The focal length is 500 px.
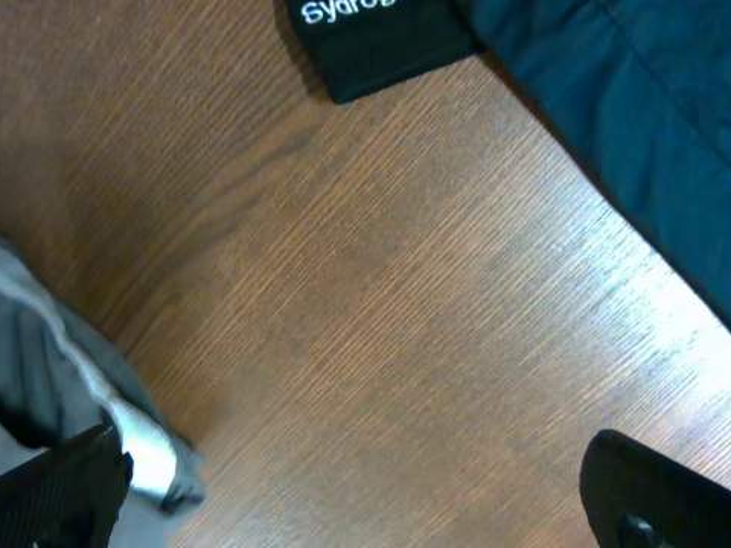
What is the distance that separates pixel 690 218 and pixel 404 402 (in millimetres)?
159

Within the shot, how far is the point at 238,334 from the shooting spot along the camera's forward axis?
23.9 centimetres

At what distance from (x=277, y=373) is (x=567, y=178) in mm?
164

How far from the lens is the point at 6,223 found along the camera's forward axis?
0.23 meters

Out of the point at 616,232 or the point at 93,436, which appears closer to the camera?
the point at 93,436

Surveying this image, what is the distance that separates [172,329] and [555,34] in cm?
21.7

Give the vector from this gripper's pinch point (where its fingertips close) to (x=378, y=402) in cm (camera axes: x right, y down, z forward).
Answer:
(0.9, 3.0, 15.3)

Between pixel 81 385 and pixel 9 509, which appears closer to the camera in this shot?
pixel 9 509

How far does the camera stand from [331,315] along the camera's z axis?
0.24 metres

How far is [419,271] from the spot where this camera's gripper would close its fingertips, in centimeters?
14.5

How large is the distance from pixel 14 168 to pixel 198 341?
0.377ft

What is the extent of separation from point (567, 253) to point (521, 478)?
12.1cm

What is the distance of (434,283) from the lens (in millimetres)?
235

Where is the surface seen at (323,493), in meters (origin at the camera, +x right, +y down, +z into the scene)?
(-0.022, 0.116, 0.259)

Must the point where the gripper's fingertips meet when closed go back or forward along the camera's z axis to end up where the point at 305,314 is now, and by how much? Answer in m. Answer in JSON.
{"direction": "forward", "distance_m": 0.142}

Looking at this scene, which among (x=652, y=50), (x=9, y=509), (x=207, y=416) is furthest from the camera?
(x=207, y=416)

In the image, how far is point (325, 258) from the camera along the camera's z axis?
0.758 feet

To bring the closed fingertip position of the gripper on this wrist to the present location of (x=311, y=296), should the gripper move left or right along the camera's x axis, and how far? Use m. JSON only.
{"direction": "left", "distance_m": 0.023}

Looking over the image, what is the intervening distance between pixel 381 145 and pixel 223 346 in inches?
4.79

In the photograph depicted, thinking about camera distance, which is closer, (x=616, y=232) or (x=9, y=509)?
(x=9, y=509)

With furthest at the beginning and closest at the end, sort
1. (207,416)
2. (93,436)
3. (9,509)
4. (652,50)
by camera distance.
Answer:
(207,416), (652,50), (93,436), (9,509)

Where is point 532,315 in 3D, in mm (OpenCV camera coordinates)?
(80, 20, 239)

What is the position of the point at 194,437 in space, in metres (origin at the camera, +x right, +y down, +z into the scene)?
(-0.088, 0.084, 0.251)

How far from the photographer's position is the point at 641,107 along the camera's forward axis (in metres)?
0.22

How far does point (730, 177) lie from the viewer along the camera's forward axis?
0.23 metres

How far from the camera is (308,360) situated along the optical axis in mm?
242

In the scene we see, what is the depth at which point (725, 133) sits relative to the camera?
220mm
